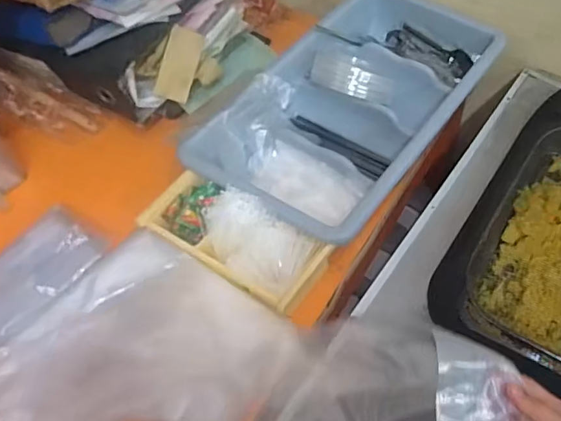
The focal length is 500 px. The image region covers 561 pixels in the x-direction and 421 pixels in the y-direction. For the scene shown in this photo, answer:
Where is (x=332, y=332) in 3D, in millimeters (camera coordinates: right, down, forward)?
(65, 147, 594)

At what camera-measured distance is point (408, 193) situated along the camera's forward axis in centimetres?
81.3

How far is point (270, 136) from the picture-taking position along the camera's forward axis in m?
0.781

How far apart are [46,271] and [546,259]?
64.9cm

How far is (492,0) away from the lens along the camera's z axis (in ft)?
2.628

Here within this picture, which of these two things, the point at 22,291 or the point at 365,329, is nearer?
the point at 365,329

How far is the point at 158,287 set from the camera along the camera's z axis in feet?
2.180

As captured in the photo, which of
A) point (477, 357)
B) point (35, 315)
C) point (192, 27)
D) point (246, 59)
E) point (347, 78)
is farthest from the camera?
point (246, 59)

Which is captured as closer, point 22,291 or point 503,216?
point 503,216

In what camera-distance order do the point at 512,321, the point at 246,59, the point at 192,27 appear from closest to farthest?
the point at 512,321 < the point at 192,27 < the point at 246,59

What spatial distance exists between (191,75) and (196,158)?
0.589ft

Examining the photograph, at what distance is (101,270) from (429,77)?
55.8 cm

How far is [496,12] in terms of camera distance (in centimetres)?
81.1

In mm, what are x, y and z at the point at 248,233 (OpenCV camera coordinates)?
(-33, 31, 656)

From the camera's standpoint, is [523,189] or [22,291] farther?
[22,291]

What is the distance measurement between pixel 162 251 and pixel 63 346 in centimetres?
15.4

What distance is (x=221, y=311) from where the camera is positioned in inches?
24.24

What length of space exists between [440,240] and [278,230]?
0.220 m

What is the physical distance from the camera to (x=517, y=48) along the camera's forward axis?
0.828m

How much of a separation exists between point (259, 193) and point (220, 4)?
0.392 m

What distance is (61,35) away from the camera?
2.713 feet

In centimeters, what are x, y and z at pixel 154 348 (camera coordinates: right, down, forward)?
(-12.8, 15.2, 57.5)

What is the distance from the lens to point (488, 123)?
2.572ft
